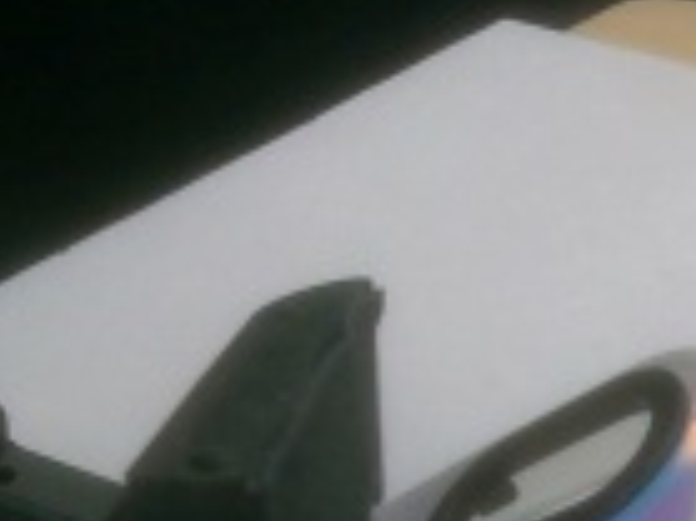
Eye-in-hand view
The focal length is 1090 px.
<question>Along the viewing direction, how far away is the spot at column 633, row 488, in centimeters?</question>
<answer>8.7</answer>
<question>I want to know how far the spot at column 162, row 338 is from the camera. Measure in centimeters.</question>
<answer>39.3</answer>
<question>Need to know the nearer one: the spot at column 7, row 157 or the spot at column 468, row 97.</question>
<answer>spot at column 468, row 97</answer>
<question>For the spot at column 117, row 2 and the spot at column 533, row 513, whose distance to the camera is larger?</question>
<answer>spot at column 117, row 2</answer>
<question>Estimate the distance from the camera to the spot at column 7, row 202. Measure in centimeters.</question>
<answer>113.9</answer>
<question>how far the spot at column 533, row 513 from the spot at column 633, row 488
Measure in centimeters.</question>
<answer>1.4</answer>
